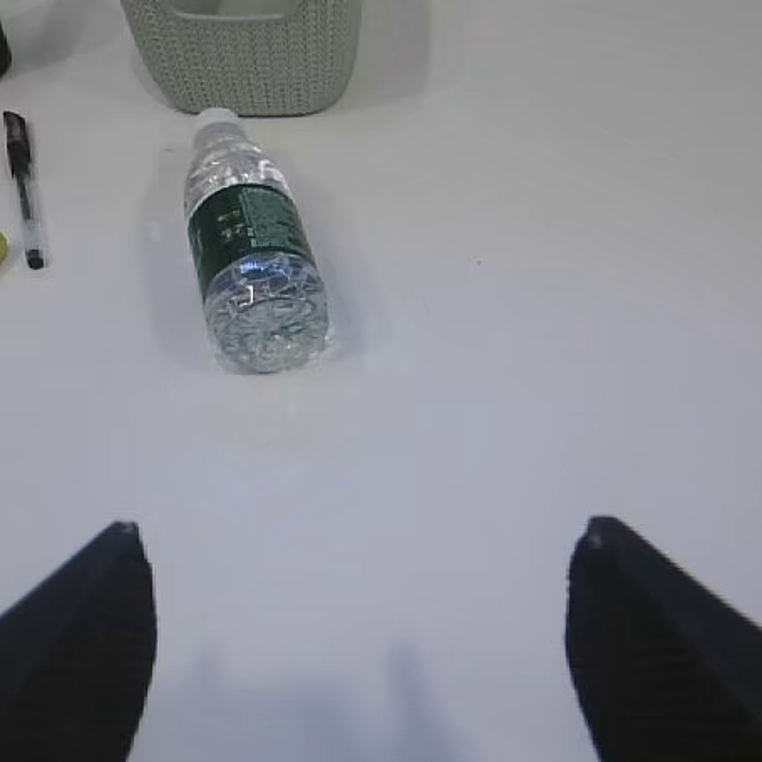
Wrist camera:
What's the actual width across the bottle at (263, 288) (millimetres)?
Something like 56 mm.
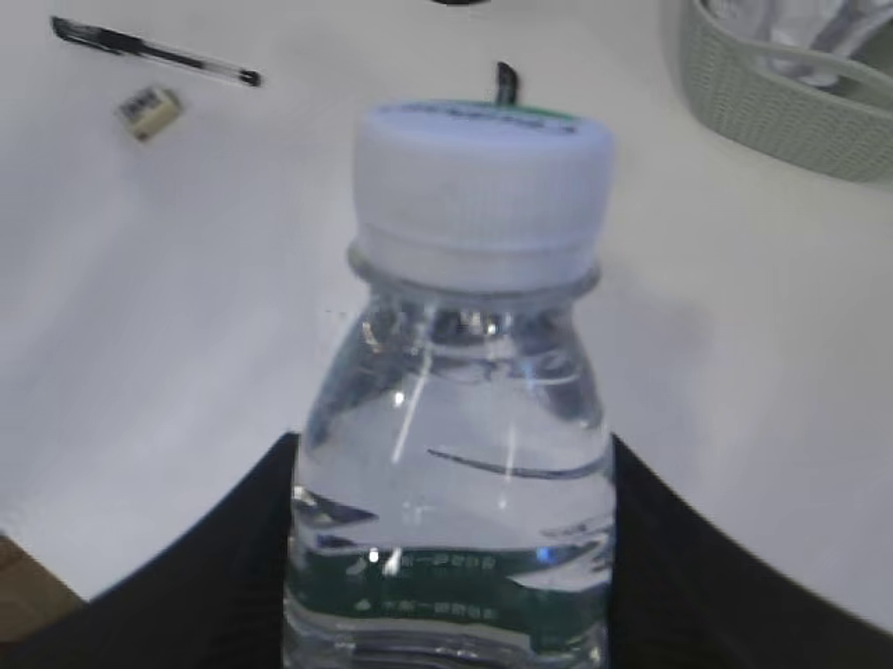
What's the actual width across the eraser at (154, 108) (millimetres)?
Something like 34 mm.
